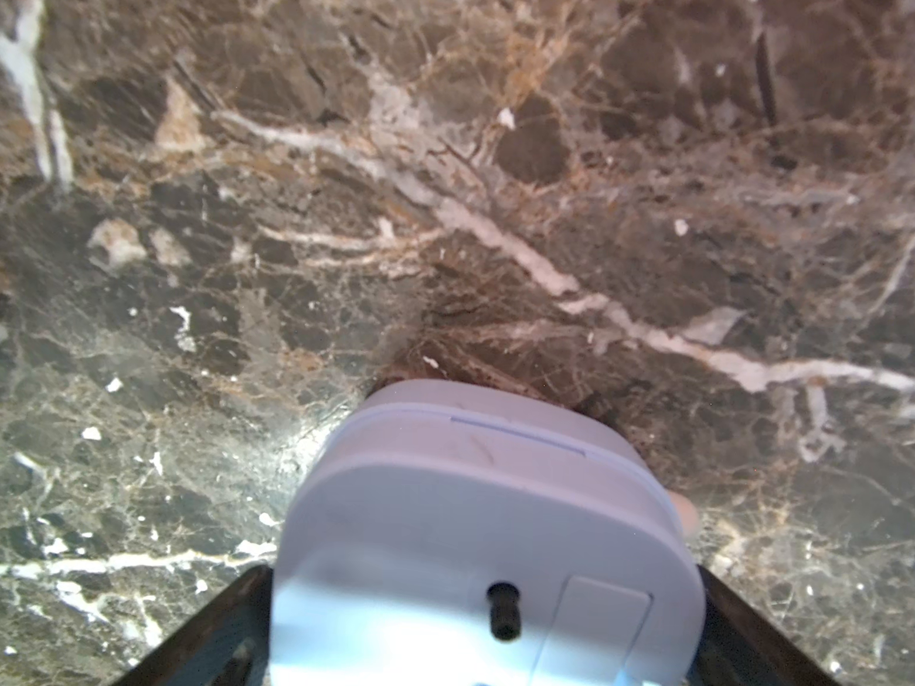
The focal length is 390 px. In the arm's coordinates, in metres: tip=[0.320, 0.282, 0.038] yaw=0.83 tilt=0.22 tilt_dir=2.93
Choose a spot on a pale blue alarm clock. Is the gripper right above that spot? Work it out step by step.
Pale blue alarm clock: pixel (480, 532)
Spot straight below the gripper: (474, 583)
Error right in the picture ~ 0.003 m
Error up in the picture ~ 0.026 m
Picture right, in the arm's axes = (cos(yaw), sin(yaw)) = (cos(0.83), sin(0.83)) = (0.675, 0.738)
Picture up, in the arm's axes = (-sin(yaw), cos(yaw)) = (-0.738, 0.675)
Move = error right * picture right + error up * picture up = 0.003 * (0.675, 0.738) + 0.026 * (-0.738, 0.675) = (-0.017, 0.020) m
Target = tip + move = (0.320, 0.282) + (-0.017, 0.020) = (0.303, 0.302) m
Length of the move = sqrt((-0.017)**2 + 0.020**2) = 0.026 m
Lined up (within 0.02 m)? 0.026 >= 0.02, so no
